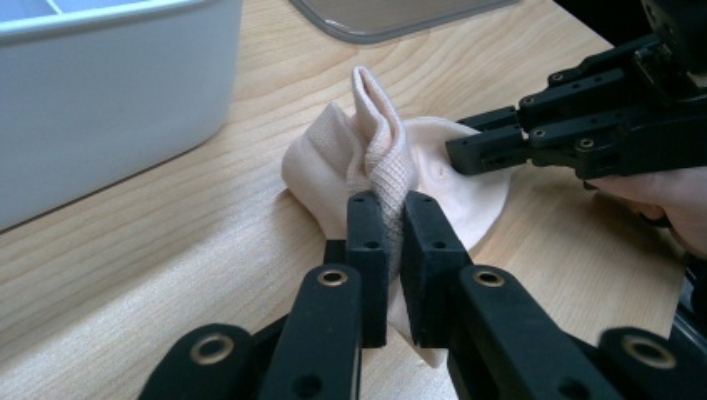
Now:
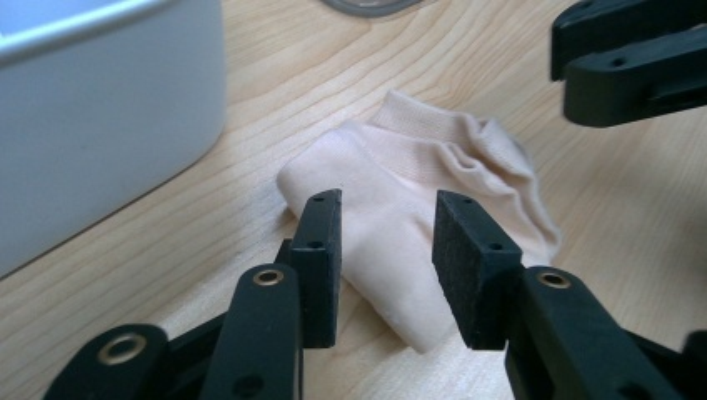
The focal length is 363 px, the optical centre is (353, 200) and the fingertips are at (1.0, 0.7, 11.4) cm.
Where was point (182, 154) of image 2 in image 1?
[190, 135]
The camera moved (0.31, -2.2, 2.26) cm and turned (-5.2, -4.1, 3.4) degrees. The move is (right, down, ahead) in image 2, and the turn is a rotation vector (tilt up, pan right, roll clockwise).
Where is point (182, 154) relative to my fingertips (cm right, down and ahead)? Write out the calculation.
Match in image 1: (190, 135)
Lens distortion: small
With the camera's turn undone = (190, 135) rotated by (5.2, 4.1, -3.4) degrees = (213, 112)
Parallax in y = 112 - 154 = -42 px
Pixels from centre = 112 - 200 = -88 px
Depth = (focal length * move down - pixels from centre * move ahead) / parallax = (363 * (-2.2) - (-88) * 2.26) / (-42) = (-798.6 - (-198.88)) / (-42) = -599.72 / (-42) = 14.3 cm
Right of the camera = (x - centre x) * depth / focal length = (182 - 353) * 14.3 / 363 = -6.7 cm
Down from the camera = (y - centre y) * depth / focal length = (154 - 200) * 14.3 / 363 = -1.8 cm
From the fingertips = (right, down, depth) - fingertips = (-6.7, -1.8, 14.3) - (1.0, 0.7, 11.4) = (-7.7, -2.5, 2.9) cm
Between the fingers? no
